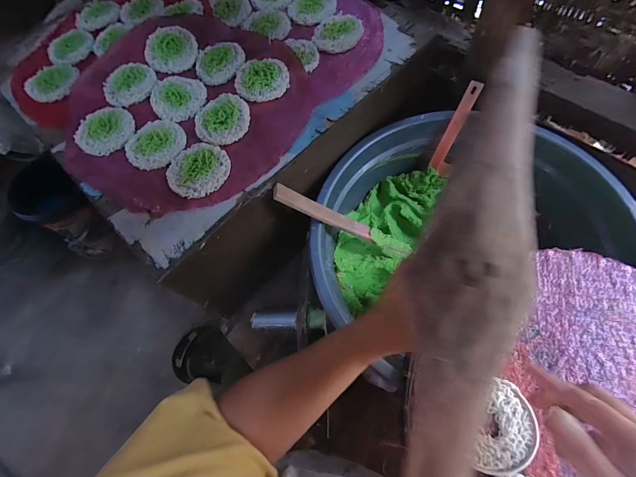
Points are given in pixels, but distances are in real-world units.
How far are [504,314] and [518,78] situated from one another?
14.8 centimetres

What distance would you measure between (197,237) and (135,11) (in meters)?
0.448

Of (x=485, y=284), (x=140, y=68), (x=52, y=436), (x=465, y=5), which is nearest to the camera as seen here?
(x=485, y=284)

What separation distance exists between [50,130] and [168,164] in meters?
0.219

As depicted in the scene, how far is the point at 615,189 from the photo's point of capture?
1.360ft

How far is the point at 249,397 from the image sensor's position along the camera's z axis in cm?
29.6

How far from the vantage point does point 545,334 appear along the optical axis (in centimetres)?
35.0

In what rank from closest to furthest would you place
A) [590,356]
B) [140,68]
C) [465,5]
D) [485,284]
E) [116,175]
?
[485,284]
[590,356]
[116,175]
[140,68]
[465,5]

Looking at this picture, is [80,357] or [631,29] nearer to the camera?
[631,29]

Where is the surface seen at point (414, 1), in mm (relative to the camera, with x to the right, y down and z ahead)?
(199, -491, 660)

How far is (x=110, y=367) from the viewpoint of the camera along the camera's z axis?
1303mm

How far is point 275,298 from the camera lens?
1.913 feet

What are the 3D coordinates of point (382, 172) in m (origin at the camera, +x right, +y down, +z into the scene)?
(0.112, -0.115, 0.553)

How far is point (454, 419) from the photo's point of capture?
158mm

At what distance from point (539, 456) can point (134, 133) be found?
601mm

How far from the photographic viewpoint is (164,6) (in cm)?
53.8

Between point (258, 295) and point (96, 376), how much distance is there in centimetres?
114.5

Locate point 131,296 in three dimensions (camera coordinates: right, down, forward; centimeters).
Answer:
(-77.7, 24.3, 133.2)

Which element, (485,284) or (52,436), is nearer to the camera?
(485,284)

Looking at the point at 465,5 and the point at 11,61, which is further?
the point at 465,5

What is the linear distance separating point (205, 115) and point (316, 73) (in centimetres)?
17.1

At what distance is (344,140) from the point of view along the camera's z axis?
466 millimetres

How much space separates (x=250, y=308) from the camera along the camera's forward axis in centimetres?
58.4
